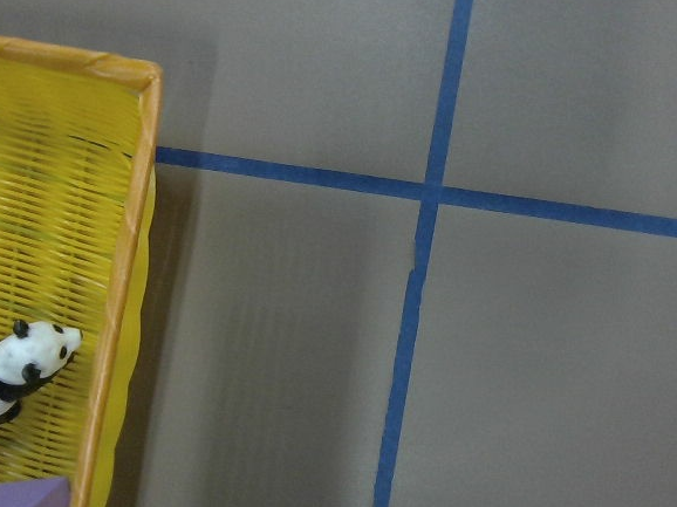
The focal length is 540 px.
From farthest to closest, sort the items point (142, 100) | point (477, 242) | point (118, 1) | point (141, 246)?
point (118, 1) > point (477, 242) > point (141, 246) > point (142, 100)

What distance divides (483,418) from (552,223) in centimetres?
11.8

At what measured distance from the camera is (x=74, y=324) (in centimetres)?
33.0

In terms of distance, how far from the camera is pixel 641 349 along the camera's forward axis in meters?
0.299

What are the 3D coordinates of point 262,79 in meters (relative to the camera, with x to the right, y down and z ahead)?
(-0.045, -0.104, 0.320)

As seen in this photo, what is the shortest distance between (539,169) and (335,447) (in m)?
0.200

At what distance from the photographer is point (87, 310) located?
1.074 feet

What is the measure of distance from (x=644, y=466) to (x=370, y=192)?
0.712 ft

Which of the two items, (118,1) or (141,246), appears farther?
(118,1)

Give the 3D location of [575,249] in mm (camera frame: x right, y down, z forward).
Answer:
(133, -2, 302)

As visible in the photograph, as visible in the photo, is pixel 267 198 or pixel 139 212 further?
pixel 267 198

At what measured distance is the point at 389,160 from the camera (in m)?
0.313

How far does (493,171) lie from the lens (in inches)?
12.05

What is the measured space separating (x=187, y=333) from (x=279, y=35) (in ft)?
0.611

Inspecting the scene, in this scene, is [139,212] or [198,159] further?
[198,159]

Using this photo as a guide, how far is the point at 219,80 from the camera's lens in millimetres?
323

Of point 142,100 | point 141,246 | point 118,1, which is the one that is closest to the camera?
point 142,100

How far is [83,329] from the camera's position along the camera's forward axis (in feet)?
1.080

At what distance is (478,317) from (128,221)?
19.5 centimetres

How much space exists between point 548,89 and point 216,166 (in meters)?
0.196

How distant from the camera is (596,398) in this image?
0.996 feet

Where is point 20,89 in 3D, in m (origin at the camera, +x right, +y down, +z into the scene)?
(-0.173, -0.089, 0.294)

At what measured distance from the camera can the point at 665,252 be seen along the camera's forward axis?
0.971ft
